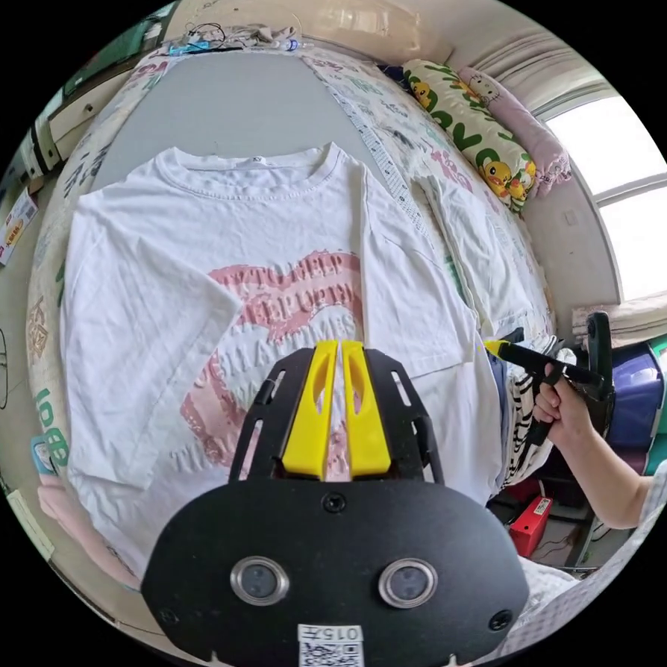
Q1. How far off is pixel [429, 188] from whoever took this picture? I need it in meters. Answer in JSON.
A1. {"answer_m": 0.390}

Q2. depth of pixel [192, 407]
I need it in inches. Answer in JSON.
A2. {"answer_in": 6.6}

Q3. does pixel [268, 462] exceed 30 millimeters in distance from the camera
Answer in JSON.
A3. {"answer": true}

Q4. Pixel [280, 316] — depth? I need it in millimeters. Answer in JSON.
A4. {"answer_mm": 220}

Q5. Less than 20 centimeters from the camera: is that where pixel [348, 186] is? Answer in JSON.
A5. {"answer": false}

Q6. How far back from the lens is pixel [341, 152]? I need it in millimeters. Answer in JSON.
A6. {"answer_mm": 286}

